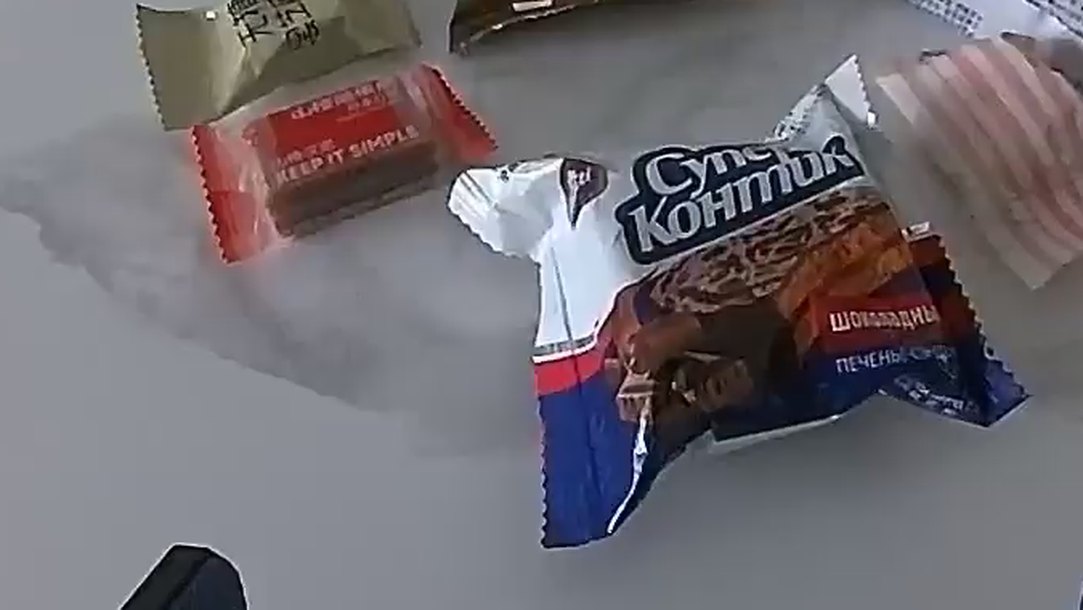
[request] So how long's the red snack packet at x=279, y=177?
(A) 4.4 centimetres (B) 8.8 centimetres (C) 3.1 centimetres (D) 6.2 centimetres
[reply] (D) 6.2 centimetres
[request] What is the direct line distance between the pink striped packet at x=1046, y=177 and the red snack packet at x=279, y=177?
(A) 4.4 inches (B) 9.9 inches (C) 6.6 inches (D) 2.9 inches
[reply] (C) 6.6 inches
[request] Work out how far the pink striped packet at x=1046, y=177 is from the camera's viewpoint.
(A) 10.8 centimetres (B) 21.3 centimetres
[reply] (B) 21.3 centimetres
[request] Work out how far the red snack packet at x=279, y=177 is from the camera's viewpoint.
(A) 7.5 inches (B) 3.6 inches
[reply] (A) 7.5 inches
